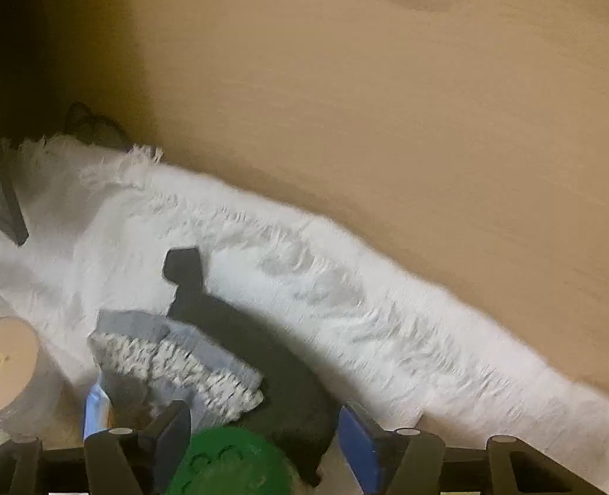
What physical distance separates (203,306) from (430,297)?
13.5cm

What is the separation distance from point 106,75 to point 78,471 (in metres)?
0.324

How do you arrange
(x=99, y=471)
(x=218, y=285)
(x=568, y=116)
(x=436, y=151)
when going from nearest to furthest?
(x=99, y=471) → (x=568, y=116) → (x=436, y=151) → (x=218, y=285)

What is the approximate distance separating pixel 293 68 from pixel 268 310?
0.142 metres

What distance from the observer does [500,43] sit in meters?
0.165

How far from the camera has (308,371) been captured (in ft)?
0.800

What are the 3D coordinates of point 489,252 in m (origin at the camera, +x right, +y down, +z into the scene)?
(0.101, 0.000, 0.224)

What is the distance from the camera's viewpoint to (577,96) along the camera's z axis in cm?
15.6

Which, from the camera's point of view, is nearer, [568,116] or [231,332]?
[568,116]

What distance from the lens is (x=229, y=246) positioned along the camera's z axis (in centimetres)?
26.8

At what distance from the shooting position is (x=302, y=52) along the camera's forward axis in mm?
222

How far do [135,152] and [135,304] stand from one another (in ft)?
0.361

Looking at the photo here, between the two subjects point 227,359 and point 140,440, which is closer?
point 140,440

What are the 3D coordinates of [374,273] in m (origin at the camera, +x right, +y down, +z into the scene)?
(0.041, 0.014, 0.253)

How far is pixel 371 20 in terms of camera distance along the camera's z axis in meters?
0.192

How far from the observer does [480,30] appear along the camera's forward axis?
0.167 m

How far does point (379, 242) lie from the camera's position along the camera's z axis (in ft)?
0.865

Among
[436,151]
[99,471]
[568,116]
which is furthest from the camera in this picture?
[436,151]

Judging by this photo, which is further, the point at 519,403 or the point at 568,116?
the point at 519,403

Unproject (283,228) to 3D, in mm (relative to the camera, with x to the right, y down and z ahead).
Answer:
(-13, -11, 262)

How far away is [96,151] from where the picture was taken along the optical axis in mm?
314

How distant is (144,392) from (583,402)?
0.885ft

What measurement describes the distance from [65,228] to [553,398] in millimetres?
378
